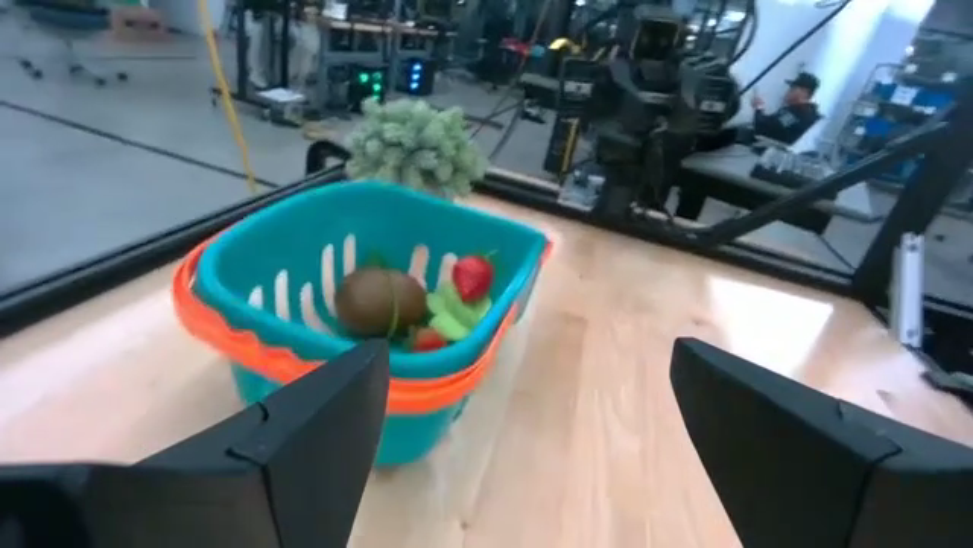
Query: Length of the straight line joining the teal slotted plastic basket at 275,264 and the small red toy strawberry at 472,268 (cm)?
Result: 13.2
